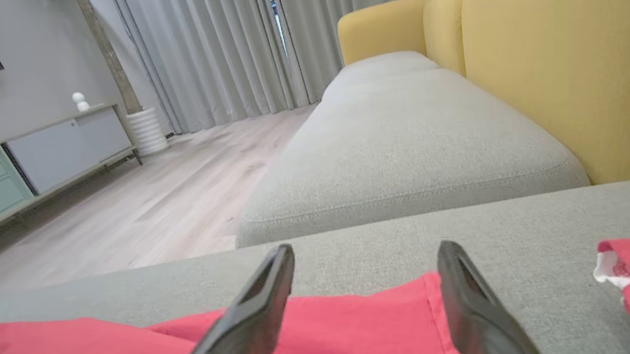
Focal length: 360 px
**Okay, point <68, 22> versus point <237, 19>: which one's closer to the camera?
A) point <68, 22> B) point <237, 19>**
A)

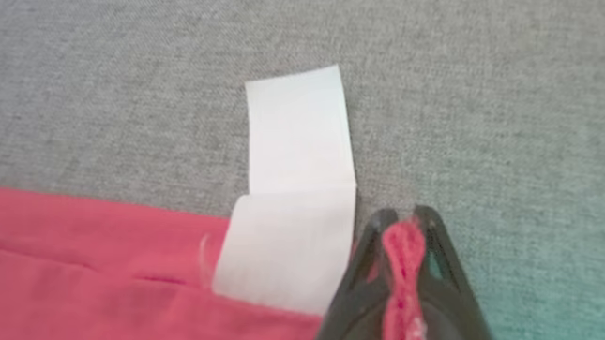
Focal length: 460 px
**Okay, point <481, 60> versus point <80, 64>: which one's closer to the camera?
A) point <481, 60> B) point <80, 64>**
A)

